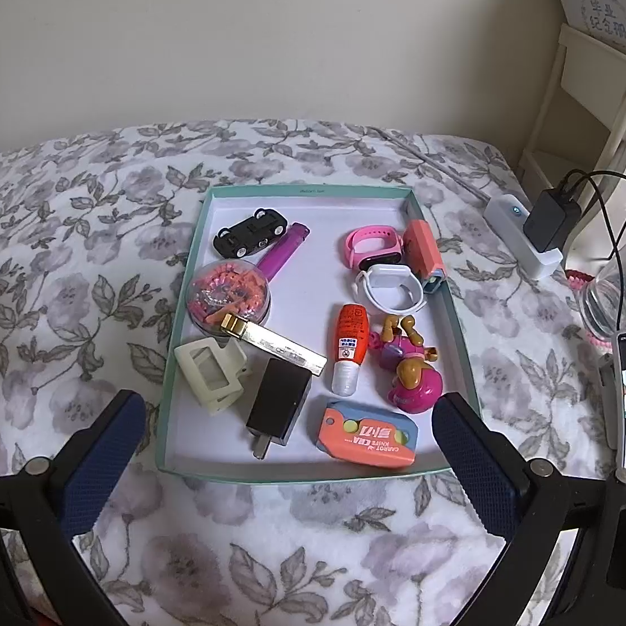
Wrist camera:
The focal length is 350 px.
width across the cream clip at [213, 371] (inches):
1.8
larger camera distance the black toy car at [249, 231] or the black charger at [277, 395]:
black toy car
the floral blanket at [17, 289] z distance from camera (inches):
13.0
camera proximity the teal-rimmed tray at [280, 228] vs the cream clip at [213, 371]:
cream clip
est. length of the black toy car at [249, 231] (inches):
3.0
